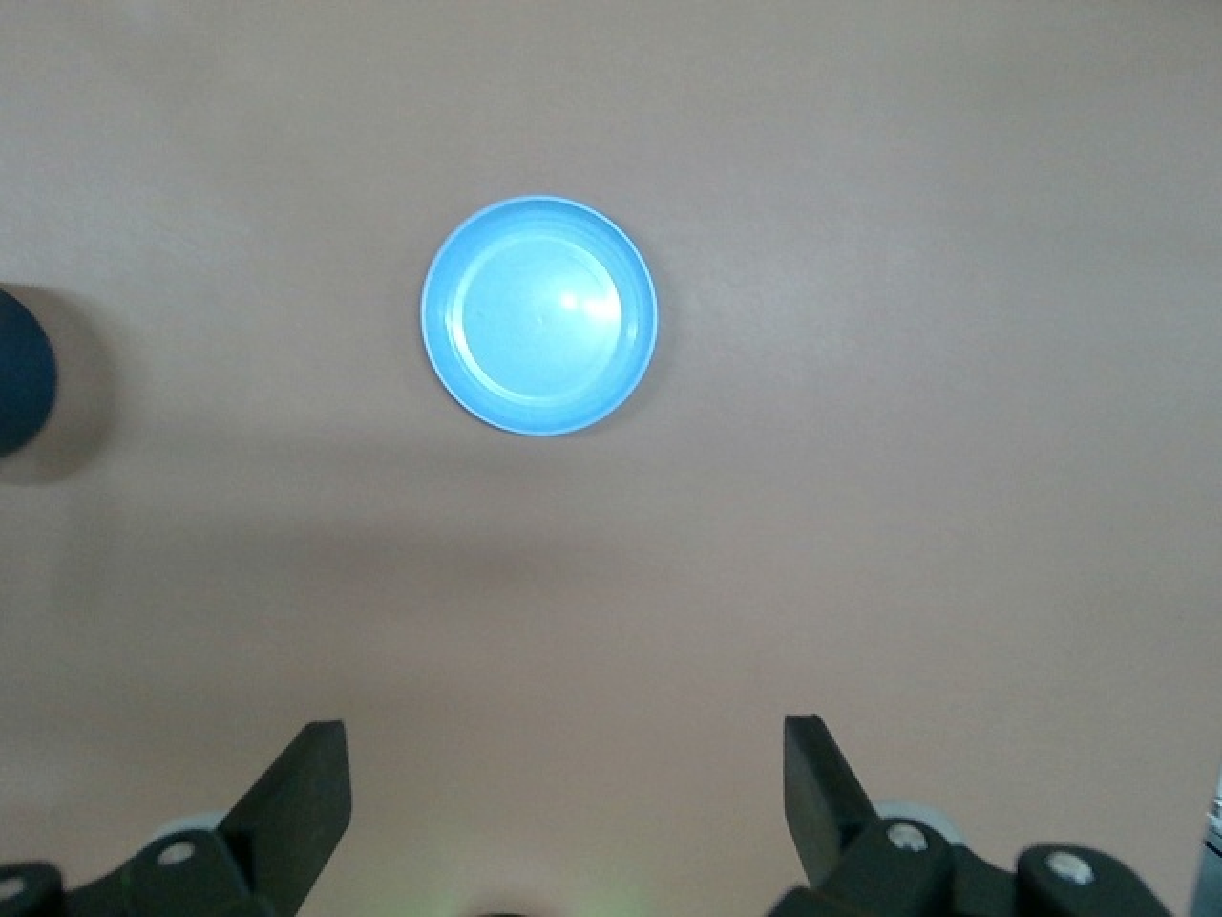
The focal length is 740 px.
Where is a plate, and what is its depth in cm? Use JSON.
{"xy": [537, 300], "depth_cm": 63.2}
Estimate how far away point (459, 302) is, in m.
0.630
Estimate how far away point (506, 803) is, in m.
0.706
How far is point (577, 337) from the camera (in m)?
0.637
